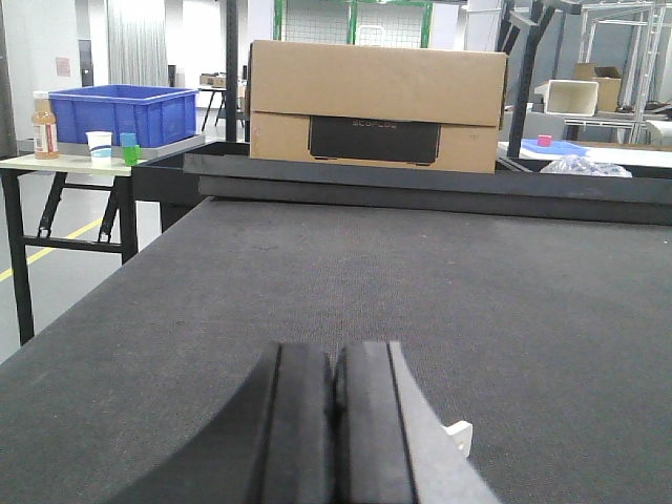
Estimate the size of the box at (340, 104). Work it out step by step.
True size ≈ 46.6 cm
Opposite edges: (249, 99), (500, 113)
Size in the image = √((500 - 249)² + (113 - 99)²) = 251 px
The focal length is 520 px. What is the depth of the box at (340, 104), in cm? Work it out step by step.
Depth = focal length · true size / size in the image = 520 · 46.6 / 251 = 96.5 cm
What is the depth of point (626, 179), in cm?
93.4
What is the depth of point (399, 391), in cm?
9.2
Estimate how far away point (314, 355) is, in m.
0.102
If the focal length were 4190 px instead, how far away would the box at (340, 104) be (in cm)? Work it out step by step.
Depth = focal length · true size / size in the image = 4190 · 46.6 / 251 = 777.9 cm
